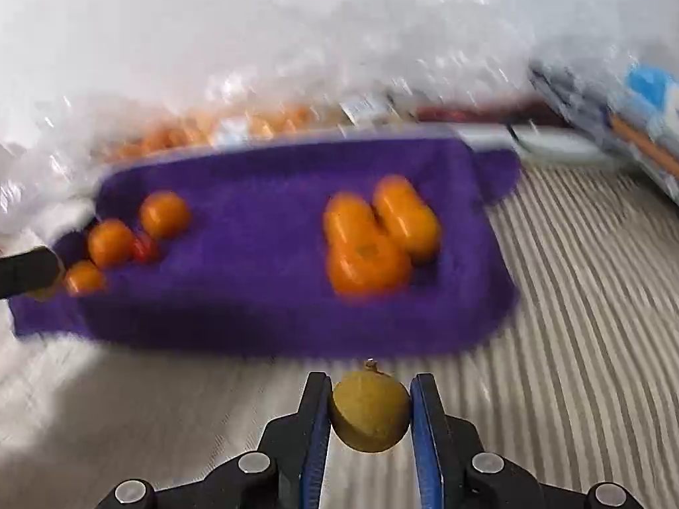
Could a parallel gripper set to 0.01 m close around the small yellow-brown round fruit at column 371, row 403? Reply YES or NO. NO
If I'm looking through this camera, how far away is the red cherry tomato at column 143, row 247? I'd estimate 0.279 m.
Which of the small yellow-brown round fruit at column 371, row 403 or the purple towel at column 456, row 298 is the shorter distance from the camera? Looks like the small yellow-brown round fruit.
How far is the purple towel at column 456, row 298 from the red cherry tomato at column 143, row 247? Looks like 0.236 m.
